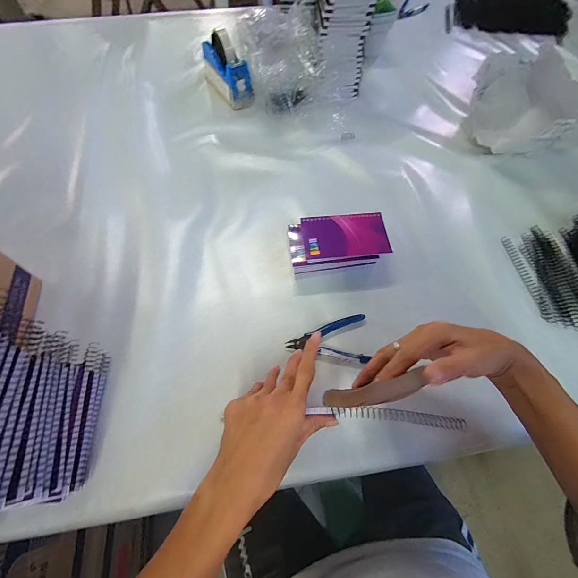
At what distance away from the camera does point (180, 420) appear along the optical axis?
0.364 meters

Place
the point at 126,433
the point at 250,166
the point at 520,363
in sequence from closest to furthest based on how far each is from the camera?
the point at 520,363, the point at 126,433, the point at 250,166

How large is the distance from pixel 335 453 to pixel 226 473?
15.9 cm

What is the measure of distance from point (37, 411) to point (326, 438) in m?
0.310

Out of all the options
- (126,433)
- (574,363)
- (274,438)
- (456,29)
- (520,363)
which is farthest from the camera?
(456,29)

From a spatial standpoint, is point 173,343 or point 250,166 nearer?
point 173,343

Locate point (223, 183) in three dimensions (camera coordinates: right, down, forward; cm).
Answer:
(-12.7, -20.5, 57.1)

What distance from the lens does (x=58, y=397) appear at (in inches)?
12.65

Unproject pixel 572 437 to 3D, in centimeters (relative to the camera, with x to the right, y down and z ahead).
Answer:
(26.4, 13.9, 27.3)

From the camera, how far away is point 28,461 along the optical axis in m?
0.268

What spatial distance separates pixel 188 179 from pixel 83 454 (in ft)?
1.541

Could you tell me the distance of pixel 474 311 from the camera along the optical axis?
42.7 centimetres

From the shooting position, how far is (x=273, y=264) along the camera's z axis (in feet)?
1.566

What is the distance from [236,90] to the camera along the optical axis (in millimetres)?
649

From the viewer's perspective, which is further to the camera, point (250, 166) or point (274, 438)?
point (250, 166)

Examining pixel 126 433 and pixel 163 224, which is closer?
pixel 126 433

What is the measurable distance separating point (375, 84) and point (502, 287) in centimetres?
60.4

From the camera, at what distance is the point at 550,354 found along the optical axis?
402 mm

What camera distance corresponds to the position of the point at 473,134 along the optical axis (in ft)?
1.948

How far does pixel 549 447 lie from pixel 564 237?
35.8 cm

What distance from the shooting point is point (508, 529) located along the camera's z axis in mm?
958

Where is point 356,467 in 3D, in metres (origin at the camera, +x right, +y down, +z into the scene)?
(0.080, 0.212, 0.348)

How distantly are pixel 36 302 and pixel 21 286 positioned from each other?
3.4 centimetres
